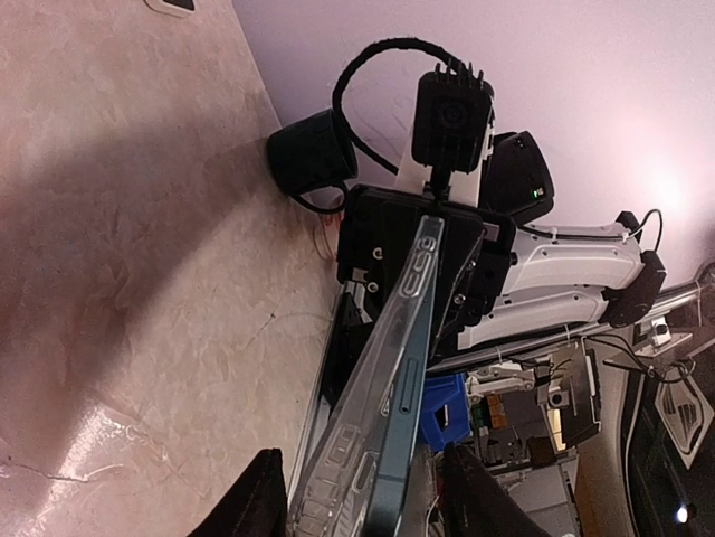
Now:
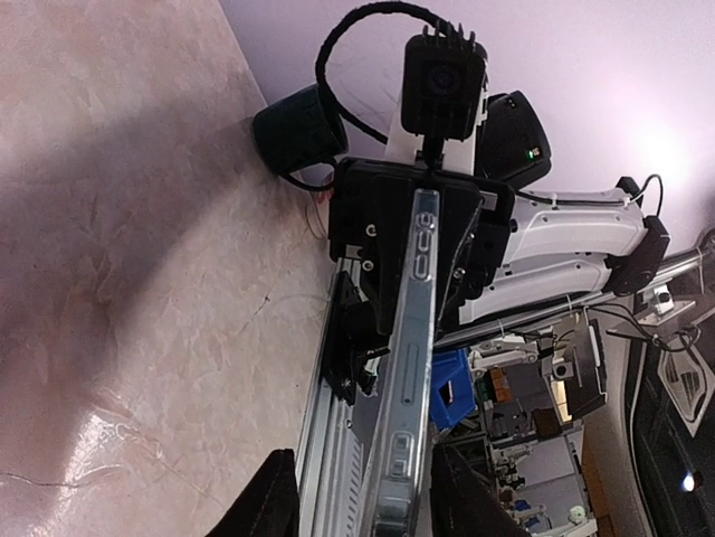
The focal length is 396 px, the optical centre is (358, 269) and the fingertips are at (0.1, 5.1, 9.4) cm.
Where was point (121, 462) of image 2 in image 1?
[128, 462]
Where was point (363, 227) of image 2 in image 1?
[370, 250]
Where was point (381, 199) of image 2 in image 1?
[389, 225]
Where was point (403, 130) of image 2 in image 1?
[413, 161]
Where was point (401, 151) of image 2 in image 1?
[410, 181]
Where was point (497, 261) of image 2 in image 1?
[497, 290]
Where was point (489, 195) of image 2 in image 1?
[492, 226]
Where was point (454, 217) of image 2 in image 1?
[456, 244]
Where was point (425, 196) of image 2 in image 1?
[429, 222]
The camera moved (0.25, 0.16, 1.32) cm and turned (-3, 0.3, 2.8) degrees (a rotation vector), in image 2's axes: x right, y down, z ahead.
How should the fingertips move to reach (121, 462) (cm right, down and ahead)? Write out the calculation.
Same point in image 1: (128, 462)
Lens distortion: too large to triangulate
Depth ≈ 15.0 cm
Right of the camera ≈ -11.4 cm
Down from the camera ≈ 9.3 cm
From the fingertips = (right, down, depth) − fingertips = (-11.4, 9.3, 15.0) − (0.1, 5.1, 9.4) = (-11.5, 4.2, 5.6) cm
Between the fingers? no
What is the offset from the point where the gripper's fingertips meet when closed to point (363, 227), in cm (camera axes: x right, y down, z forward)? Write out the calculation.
Same point in image 1: (370, 250)
Lens distortion: small
Without the rotation = (370, 250) rotated by (3, -0.3, -2.8) degrees = (367, 229)
Shift in x = 367 − 363 = 4 px, too small to triangulate
Depth ≈ 21.5 cm
Right of the camera = (x − centre x) × depth / focal length = (363 − 358) × 21.5 / 396 = 0.3 cm
Down from the camera = (y − centre y) × depth / focal length = (227 − 269) × 21.5 / 396 = -2.3 cm
From the fingertips = (right, down, depth) − fingertips = (0.3, -2.3, 21.5) − (0.1, 5.1, 9.4) = (0.2, -7.4, 12.1) cm
Between the fingers? no
